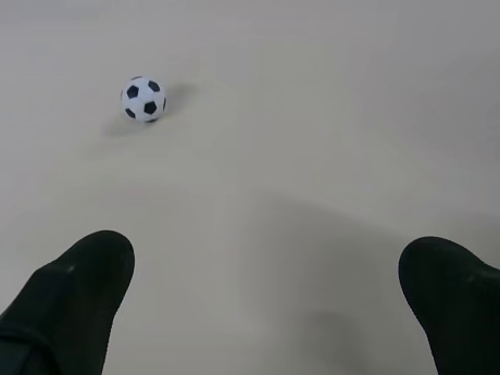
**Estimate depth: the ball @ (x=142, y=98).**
24 cm

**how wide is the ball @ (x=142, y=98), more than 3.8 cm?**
no

